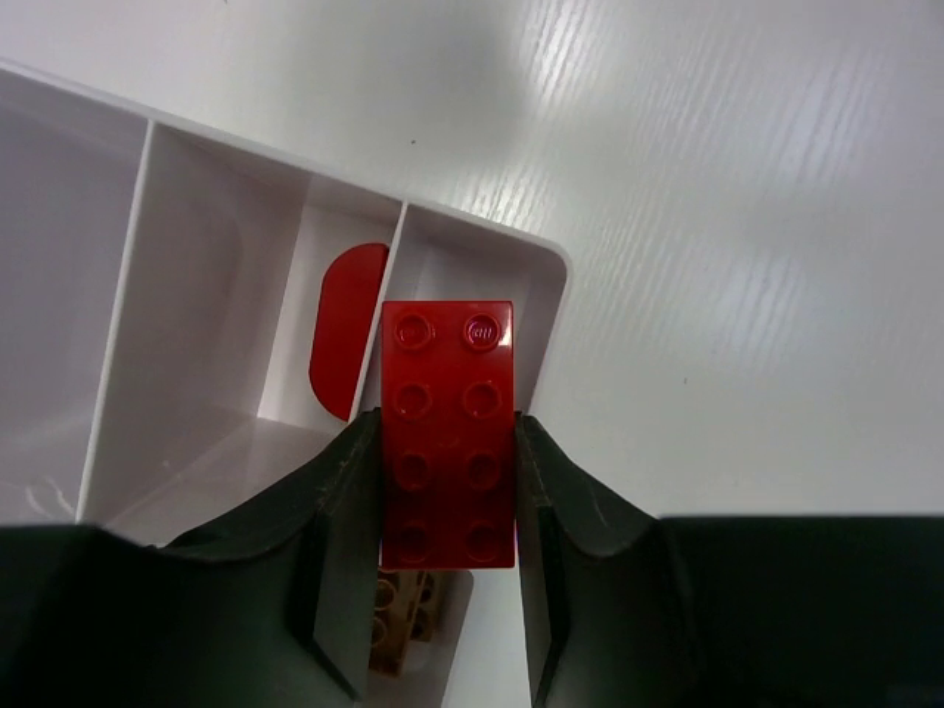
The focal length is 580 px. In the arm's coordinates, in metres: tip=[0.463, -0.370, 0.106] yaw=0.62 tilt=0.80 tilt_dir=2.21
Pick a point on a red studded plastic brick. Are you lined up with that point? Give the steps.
Red studded plastic brick: at (447, 409)
Where the gripper would land, going straight down: (451, 426)
Offset right in the picture ≈ 0.000 m
Offset up in the picture ≈ 0.007 m
Picture right, in the arm's axes = (cos(yaw), sin(yaw)) = (cos(0.62), sin(0.62)) = (0.814, 0.581)
Picture up, in the arm's axes = (-sin(yaw), cos(yaw)) = (-0.581, 0.814)
Move = offset right × picture right + offset up × picture up = 0.000 × (0.814, 0.581) + 0.007 × (-0.581, 0.814) = (-0.004, 0.006) m
New position = tip + move = (0.463, -0.370) + (-0.004, 0.006) = (0.459, -0.364) m
Length of the move = √((-0.004)² + 0.006²) = 0.007 m
Lined up (within 0.02 m)? 0.007 < 0.02, so yes
